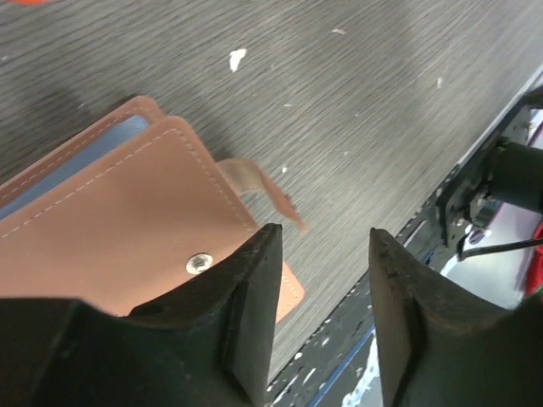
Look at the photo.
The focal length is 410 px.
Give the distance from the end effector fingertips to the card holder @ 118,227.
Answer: The gap from the gripper tips to the card holder @ 118,227 is around 6.7 cm.
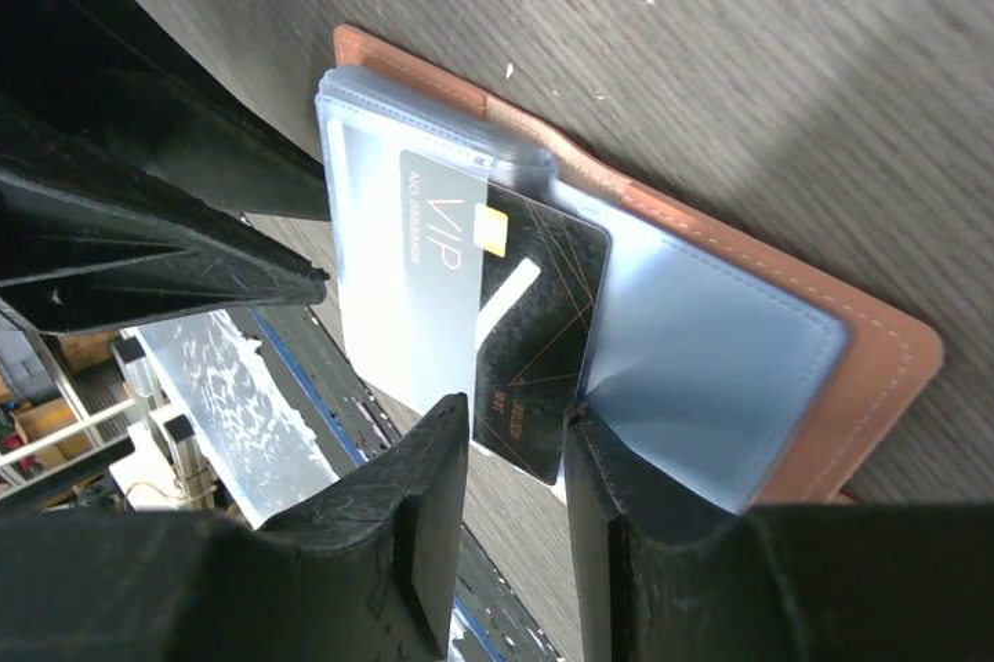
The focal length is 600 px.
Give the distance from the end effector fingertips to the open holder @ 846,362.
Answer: The gap from the gripper tips to the open holder @ 846,362 is around 7.7 cm.
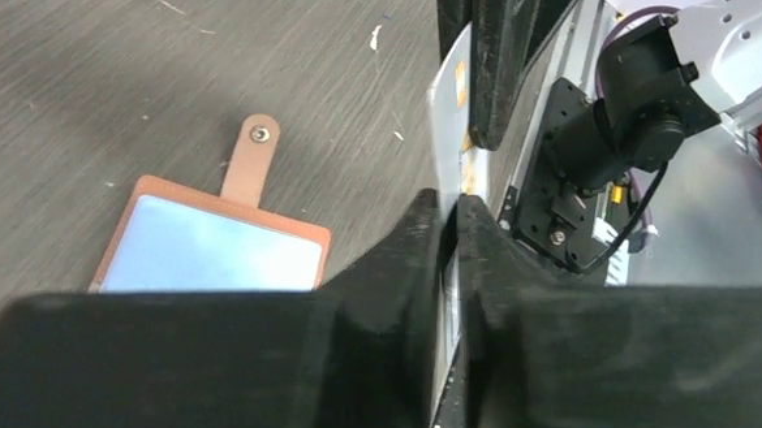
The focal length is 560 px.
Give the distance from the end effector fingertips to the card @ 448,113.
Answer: The gap from the gripper tips to the card @ 448,113 is around 3.1 cm.
